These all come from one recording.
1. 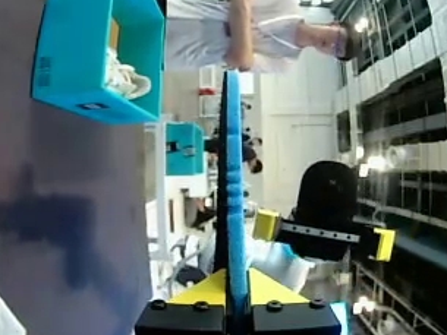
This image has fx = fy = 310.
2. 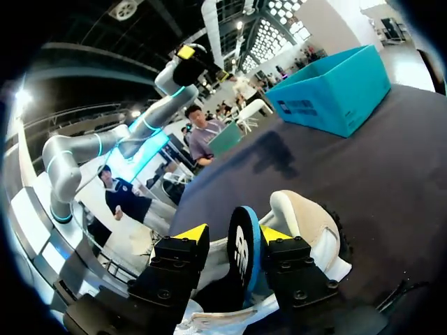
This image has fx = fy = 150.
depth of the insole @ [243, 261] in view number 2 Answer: 9.5 centimeters
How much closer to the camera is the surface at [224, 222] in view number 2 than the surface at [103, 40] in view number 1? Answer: 8.6 centimeters
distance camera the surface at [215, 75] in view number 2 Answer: 28.4 centimeters
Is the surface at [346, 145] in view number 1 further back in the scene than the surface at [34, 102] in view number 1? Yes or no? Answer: Yes
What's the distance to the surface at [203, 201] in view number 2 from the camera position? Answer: 53.2 centimeters
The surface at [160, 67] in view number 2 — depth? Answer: 487.0 centimeters
